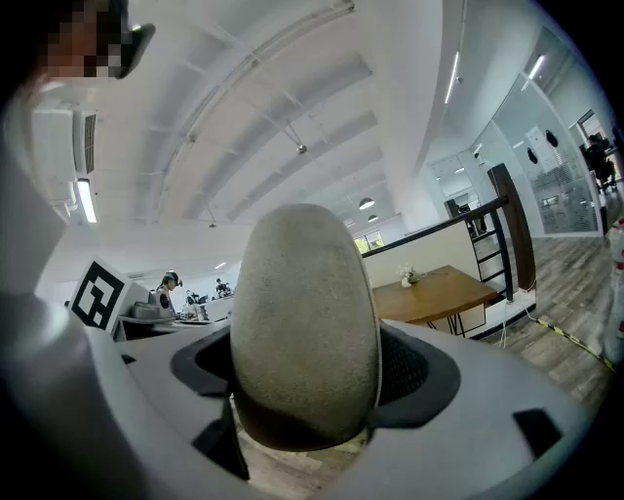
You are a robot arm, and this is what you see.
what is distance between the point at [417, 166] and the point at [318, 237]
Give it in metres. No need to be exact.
3.4 metres
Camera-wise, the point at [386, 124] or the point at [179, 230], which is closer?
the point at [386, 124]
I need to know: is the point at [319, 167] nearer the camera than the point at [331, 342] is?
no
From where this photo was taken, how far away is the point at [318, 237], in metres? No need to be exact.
0.1 metres
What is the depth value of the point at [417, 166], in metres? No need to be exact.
2.3 metres
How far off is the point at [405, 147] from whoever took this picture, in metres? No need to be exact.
2.2 metres
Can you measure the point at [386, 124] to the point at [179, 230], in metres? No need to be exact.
5.8 metres
